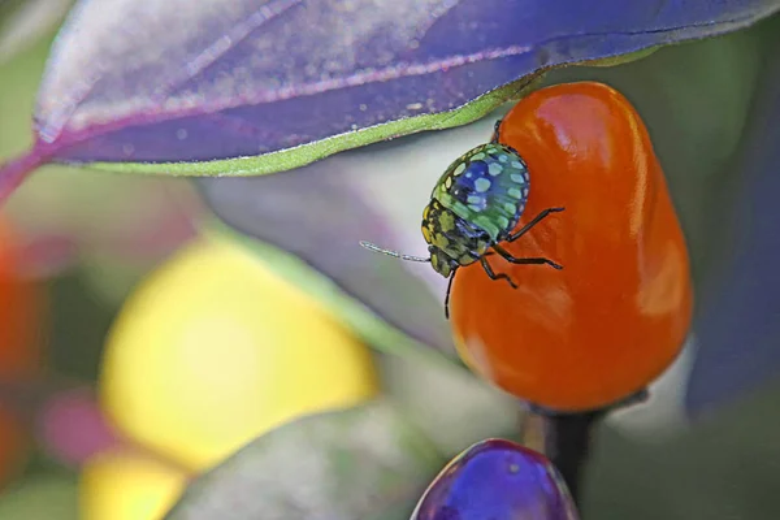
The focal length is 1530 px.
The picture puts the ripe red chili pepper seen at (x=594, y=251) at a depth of 83 millimeters.
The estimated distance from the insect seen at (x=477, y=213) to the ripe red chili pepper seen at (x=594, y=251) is 9 millimeters.
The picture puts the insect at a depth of 90 millimeters.
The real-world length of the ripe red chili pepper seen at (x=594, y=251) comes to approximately 18 millimeters.
